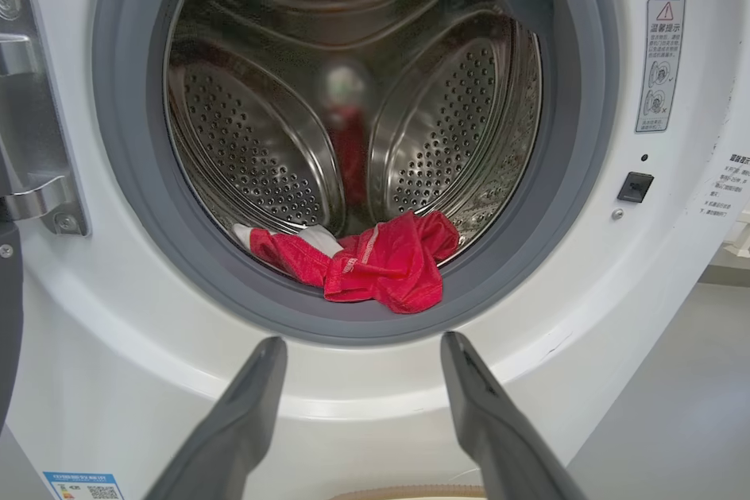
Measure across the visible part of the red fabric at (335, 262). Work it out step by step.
Real size ≈ 14.9 cm
Edges: (269, 262), (435, 262)
Size in the image = 435 − 269 = 166 px
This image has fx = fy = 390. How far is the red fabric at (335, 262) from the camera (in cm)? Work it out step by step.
Depth = focal length × real size / size in the image = 390 × 14.9 / 166 = 35.0 cm
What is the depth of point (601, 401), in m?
0.393
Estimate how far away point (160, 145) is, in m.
0.238
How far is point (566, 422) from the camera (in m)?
0.406
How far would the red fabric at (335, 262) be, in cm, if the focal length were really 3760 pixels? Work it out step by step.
Depth = focal length × real size / size in the image = 3760 × 14.9 / 166 = 337.5 cm
